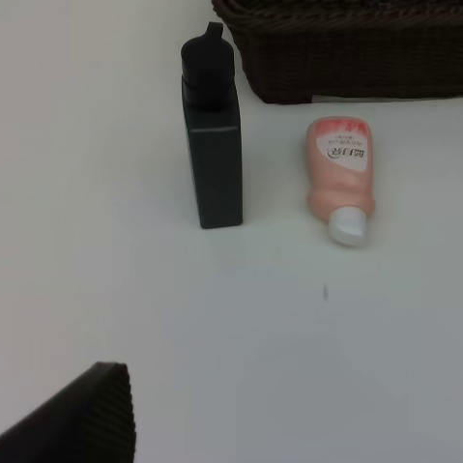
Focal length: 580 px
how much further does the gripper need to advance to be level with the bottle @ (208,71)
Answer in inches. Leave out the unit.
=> 10.3
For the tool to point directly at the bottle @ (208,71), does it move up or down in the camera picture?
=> up
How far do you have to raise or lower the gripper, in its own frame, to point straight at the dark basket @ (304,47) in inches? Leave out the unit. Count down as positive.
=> -1.1
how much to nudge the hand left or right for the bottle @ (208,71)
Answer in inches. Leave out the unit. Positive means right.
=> -2.3
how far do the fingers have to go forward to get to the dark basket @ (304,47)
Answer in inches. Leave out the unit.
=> 15.4
